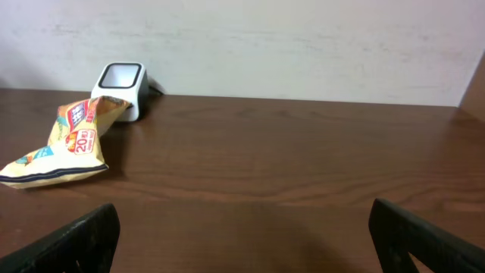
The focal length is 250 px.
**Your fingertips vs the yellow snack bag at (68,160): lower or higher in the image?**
lower

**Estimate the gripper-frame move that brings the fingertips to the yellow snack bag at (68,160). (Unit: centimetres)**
left by 21.4; down by 8.2; forward by 18.8

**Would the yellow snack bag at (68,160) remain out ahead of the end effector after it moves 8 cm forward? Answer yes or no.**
yes

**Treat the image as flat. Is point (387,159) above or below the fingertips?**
above

